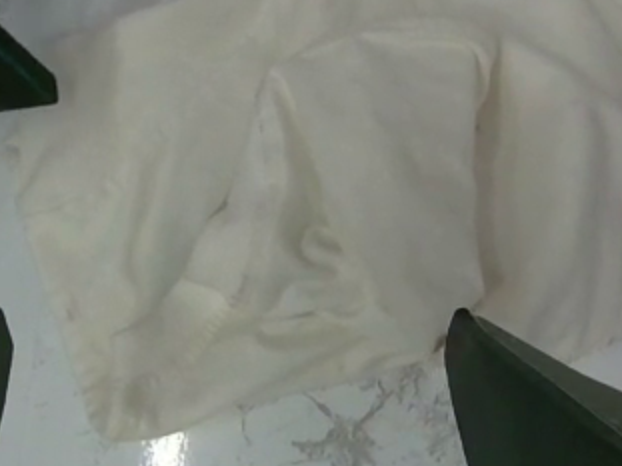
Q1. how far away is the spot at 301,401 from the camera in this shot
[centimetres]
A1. About 33.7 centimetres from the camera.

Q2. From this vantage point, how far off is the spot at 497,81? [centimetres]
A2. The spot at 497,81 sits about 34.6 centimetres away.

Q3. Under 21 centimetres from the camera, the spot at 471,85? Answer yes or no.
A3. No

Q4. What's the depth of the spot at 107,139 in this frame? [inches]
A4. Around 14.7 inches.

